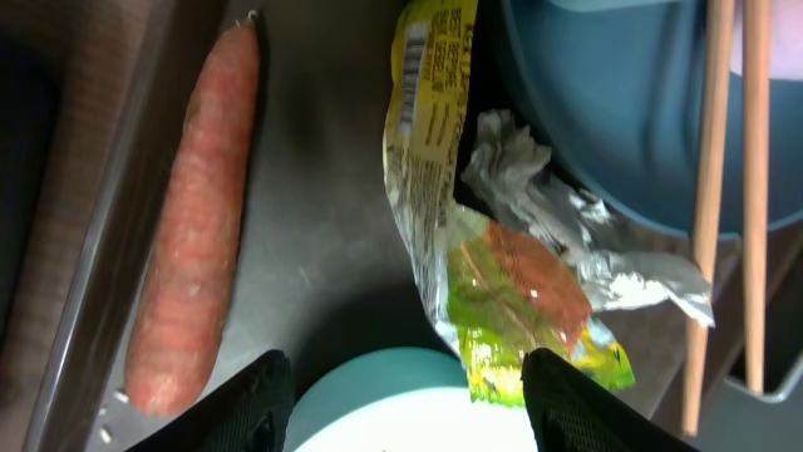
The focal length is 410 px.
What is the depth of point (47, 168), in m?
0.13
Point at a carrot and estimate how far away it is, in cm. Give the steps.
Location: (177, 333)
Edge pixels: (157, 414), (251, 25)
Span in pixels = √((251 - 157)² + (414 - 25)²) = 400 px
Real span ≈ 12.8 cm
Depth = focal length × real span / span in pixels = 410 × 12.8 / 400 = 13.1 cm
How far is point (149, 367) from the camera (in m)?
0.13
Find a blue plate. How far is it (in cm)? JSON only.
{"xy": [600, 68], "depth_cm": 16.7}
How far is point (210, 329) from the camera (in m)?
0.13
